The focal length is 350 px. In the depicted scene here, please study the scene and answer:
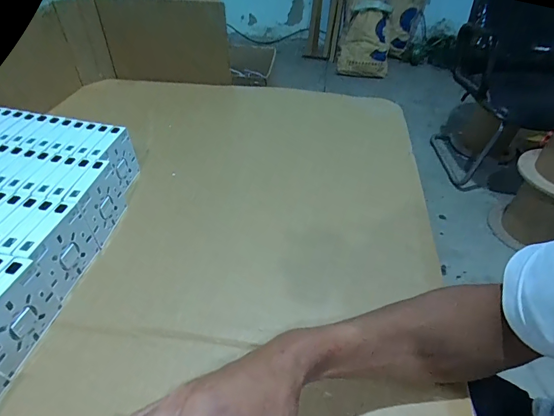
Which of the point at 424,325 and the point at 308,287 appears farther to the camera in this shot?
the point at 308,287

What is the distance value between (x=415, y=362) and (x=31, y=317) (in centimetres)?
38.7

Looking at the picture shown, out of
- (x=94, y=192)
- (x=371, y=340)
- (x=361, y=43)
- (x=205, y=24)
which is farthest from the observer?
(x=361, y=43)

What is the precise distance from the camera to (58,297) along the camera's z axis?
15.93 inches

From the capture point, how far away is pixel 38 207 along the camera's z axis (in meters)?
0.41

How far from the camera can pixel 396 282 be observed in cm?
46.6

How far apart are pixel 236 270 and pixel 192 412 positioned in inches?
8.91

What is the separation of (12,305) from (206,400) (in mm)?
238

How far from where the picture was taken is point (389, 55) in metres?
2.27

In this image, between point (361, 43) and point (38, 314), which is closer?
point (38, 314)

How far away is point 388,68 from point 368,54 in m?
0.26

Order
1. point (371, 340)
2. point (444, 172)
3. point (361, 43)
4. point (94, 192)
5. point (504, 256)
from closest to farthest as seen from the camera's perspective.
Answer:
point (371, 340) → point (94, 192) → point (504, 256) → point (444, 172) → point (361, 43)

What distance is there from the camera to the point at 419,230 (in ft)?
1.65

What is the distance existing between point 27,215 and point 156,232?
0.15 meters

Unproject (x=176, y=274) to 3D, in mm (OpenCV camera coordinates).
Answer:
(-129, 85, 450)

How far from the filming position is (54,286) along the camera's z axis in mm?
403

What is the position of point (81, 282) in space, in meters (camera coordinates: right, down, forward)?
(-0.245, 0.094, 0.441)

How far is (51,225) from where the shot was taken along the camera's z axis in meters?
0.39

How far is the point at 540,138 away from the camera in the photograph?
1908 mm

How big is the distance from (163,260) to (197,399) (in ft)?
0.85

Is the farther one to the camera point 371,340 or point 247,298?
point 247,298

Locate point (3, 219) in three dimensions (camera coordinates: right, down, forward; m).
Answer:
(-0.309, 0.013, 0.397)

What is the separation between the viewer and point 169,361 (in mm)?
371
